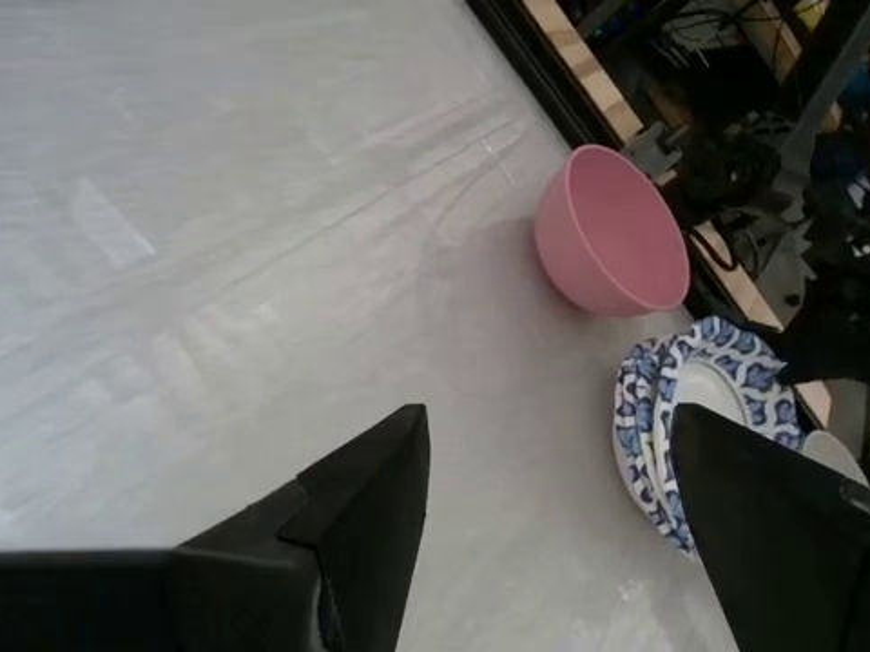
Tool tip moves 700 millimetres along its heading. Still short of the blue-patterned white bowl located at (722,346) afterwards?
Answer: Nope.
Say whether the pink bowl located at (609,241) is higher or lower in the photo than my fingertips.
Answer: The pink bowl located at (609,241) is higher in the photo.
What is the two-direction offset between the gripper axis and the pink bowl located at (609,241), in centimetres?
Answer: The alignment correction needed for the pink bowl located at (609,241) in the gripper's frame is 9.1 centimetres to the right and 5.0 centimetres down.
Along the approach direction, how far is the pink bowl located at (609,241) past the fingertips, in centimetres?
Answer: Looks like 43.2 centimetres.
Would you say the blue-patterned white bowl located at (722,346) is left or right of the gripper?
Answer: Right, judging by the image.
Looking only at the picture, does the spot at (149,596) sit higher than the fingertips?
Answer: Nope.
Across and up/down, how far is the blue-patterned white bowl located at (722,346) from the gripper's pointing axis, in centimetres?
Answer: The gripper should go 18.2 centimetres to the right and 12.8 centimetres down.
